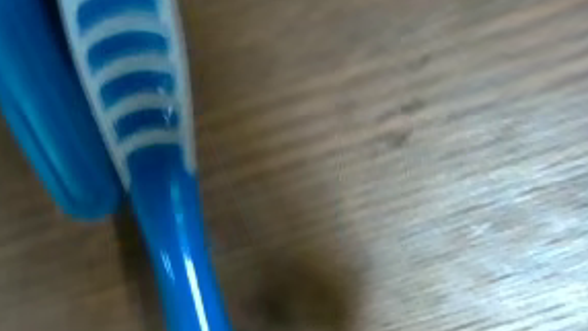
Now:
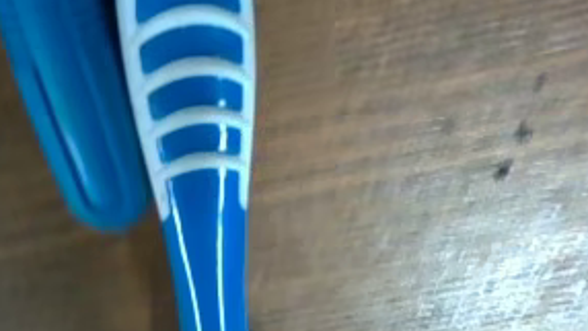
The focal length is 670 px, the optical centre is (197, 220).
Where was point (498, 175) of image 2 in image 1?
[399, 144]
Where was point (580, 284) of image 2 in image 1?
[482, 225]
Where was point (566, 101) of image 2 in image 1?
[443, 78]
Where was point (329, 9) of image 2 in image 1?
[236, 26]
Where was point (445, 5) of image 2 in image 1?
[330, 12]
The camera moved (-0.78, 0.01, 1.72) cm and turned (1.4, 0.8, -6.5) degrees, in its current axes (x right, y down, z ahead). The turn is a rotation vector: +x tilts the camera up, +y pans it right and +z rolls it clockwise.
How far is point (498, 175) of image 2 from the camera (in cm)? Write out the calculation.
In image 1: (399, 144)
Lens distortion: small
With the camera's turn undone = (399, 144) rotated by (-1.4, -0.8, 6.5) degrees = (395, 183)
Parallax in x = 395 - 498 = -103 px
Pixels from centre = 395 - 197 = 198 px
Depth = (focal length · move right - pixels from centre · move ahead) / parallax = (670 · (-0.78) - 198 · 1.72) / (-103) = (-522.6 - 340.56) / (-103) = -863.16 / (-103) = 8.4 cm
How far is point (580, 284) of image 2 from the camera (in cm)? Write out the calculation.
In image 1: (482, 225)
Lens distortion: small
With the camera's turn undone = (482, 225) rotated by (-1.4, -0.8, 6.5) degrees = (468, 273)
Parallax in x = 468 - 580 = -112 px
Pixels from centre = 468 - 197 = 271 px
Depth = (focal length · move right - pixels from centre · move ahead) / parallax = (670 · (-0.78) - 271 · 1.72) / (-112) = (-522.6 - 466.12) / (-112) = -988.72 / (-112) = 8.8 cm
